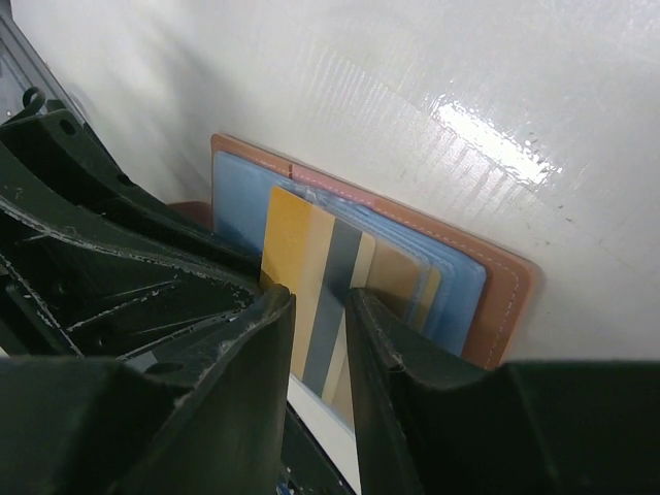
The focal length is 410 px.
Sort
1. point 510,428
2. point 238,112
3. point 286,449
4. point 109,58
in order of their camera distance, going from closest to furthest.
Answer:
point 510,428 < point 238,112 < point 286,449 < point 109,58

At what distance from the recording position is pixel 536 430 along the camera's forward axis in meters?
0.03

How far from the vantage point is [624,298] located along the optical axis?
9.8 centimetres

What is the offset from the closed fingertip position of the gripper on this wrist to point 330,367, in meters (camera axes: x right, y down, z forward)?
(0.004, 0.034, 0.023)

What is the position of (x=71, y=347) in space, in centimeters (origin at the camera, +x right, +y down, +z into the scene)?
(-10.6, 4.2, 16.6)

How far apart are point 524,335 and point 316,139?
0.10 metres

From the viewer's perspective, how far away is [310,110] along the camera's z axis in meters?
0.15

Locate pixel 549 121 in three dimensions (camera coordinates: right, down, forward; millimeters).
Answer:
(55, -31, 100)

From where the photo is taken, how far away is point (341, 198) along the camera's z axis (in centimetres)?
15.3

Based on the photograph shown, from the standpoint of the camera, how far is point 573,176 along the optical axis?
100 mm

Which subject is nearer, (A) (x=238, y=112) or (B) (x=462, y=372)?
(B) (x=462, y=372)

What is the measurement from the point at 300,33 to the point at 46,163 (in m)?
0.12

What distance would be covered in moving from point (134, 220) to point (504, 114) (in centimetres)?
15.3

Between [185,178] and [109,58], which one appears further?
[109,58]

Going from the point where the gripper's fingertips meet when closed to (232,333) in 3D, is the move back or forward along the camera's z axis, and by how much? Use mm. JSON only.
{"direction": "back", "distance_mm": 55}

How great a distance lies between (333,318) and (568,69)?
11.2 cm

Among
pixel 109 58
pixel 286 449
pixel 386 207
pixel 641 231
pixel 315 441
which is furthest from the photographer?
pixel 109 58

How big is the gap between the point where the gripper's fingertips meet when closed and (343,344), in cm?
2.7

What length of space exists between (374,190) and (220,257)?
0.08 m

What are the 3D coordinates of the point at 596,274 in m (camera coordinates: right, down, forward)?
(0.068, 0.008, 0.101)

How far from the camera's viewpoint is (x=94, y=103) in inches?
12.34

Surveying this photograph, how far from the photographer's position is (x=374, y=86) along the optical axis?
13.3cm

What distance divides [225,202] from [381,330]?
130 mm

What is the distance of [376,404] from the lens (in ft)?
0.23

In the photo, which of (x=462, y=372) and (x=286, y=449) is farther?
(x=286, y=449)

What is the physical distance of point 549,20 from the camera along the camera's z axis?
95 mm

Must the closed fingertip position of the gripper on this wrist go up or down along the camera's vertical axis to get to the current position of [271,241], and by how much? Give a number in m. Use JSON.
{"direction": "up", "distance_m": 0.020}
